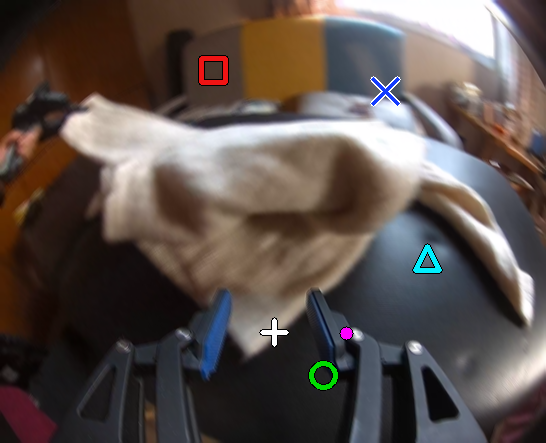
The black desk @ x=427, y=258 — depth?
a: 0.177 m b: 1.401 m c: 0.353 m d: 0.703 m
a
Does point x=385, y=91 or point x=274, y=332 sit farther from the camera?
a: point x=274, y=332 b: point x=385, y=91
b
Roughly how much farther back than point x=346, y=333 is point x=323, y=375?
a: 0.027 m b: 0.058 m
b
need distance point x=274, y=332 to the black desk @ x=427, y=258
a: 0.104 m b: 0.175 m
b
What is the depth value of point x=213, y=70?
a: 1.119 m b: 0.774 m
b
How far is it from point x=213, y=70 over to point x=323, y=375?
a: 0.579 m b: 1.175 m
b
